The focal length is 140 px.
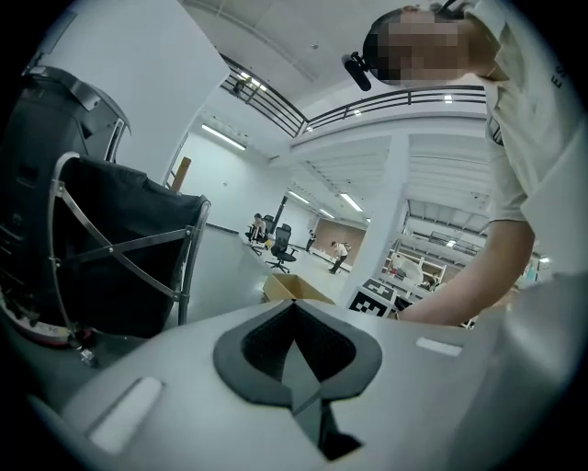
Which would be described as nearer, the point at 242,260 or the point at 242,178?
the point at 242,260

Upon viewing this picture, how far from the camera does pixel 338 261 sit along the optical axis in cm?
458.1

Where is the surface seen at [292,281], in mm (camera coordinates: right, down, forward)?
(-11, 575, 1592)

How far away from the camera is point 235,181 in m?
3.567

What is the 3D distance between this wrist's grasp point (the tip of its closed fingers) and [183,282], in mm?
445

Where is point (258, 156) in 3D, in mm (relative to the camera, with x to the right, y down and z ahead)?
(-1031, -2268, 3736)

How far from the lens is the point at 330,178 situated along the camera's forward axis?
12.568ft

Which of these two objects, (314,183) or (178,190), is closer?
(178,190)

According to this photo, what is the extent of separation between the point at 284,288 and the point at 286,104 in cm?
410.3

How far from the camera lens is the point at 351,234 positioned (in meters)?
4.750

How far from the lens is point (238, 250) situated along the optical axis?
8.703 ft

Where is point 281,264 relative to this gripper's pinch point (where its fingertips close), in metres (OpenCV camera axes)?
(-0.305, 0.717, 3.278)

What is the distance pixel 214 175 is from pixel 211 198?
611 mm

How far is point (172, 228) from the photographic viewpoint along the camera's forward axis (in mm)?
313

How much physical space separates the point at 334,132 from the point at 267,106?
192.7cm

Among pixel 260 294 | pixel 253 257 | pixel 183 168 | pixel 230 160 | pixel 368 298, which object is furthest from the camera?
pixel 230 160

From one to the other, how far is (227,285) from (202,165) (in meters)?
3.235

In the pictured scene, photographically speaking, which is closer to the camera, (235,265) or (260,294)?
(260,294)

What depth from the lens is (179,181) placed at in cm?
186.5

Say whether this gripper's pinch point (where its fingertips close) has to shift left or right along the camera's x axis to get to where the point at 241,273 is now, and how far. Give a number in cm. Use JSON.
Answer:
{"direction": "left", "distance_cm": 70.8}

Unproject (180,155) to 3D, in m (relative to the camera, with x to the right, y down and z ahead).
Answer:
(-2.745, -1.910, 2.549)

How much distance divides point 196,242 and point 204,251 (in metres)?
1.859

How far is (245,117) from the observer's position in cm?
228.4

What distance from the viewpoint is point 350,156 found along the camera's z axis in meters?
2.503

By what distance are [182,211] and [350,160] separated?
3.115m

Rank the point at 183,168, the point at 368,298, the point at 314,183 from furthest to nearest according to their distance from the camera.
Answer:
1. the point at 314,183
2. the point at 183,168
3. the point at 368,298

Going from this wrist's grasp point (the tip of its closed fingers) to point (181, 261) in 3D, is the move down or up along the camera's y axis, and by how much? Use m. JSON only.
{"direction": "down", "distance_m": 0.034}
